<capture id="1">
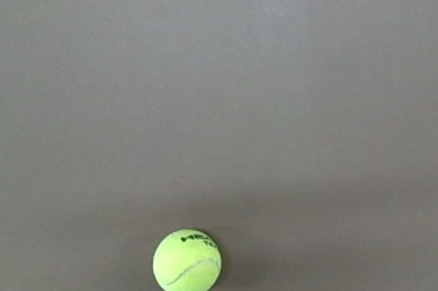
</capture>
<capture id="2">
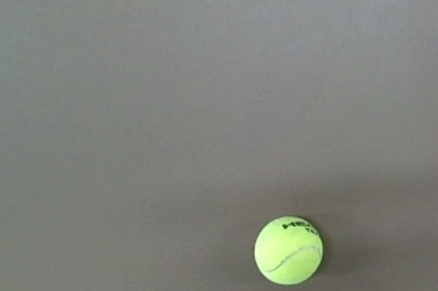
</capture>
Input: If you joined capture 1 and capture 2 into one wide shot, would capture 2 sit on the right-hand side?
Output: no
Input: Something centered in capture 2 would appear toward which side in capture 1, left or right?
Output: left
